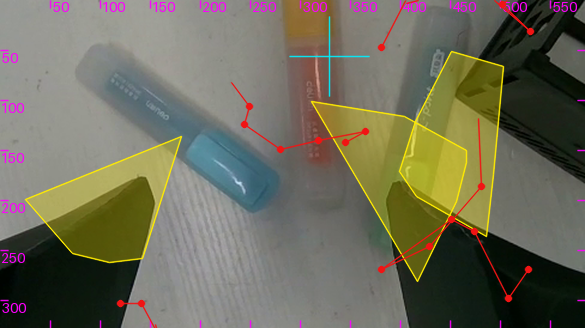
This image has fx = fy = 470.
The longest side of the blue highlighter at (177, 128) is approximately twelve centimetres.
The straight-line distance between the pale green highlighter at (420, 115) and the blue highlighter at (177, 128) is twelve centimetres.
